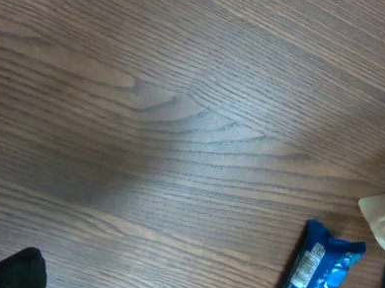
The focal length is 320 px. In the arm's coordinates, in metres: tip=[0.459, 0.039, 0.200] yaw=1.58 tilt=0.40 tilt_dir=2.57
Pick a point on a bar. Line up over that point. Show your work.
Bar: at (317, 281)
Spot straight below the gripper: (158, 162)
Gap right in the image ~ 0.149 m
Gap up in the image ~ -0.116 m
Image right, in the arm's axes = (cos(yaw), sin(yaw)) = (cos(1.58), sin(1.58)) = (-0.009, 1.000)
Image up, in the arm's axes = (-sin(yaw), cos(yaw)) = (-1.000, -0.009)
Move = gap right * image right + gap up * image up = 0.149 * (-0.009, 1.000) + (-0.116) * (-1.000, -0.009) = (0.115, 0.150) m
Target = tip + move = (0.459, 0.039) + (0.115, 0.150) = (0.574, 0.189) m
Distance to move = sqrt(0.115**2 + 0.150**2) = 0.189 m
Lined up before moving (within 0.02 m)? 0.189 >= 0.02, so no
